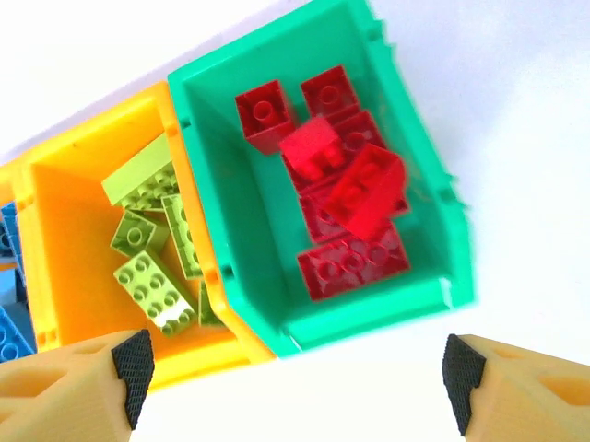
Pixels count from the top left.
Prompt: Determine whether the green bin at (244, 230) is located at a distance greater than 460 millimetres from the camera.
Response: Nope.

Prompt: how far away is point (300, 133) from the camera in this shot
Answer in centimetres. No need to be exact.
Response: 21 centimetres.

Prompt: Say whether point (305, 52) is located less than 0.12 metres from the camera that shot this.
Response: Nope.

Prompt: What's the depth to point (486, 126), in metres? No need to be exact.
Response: 0.23 metres.

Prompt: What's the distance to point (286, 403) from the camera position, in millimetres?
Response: 250 millimetres.

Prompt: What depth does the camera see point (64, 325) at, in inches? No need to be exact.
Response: 9 inches.

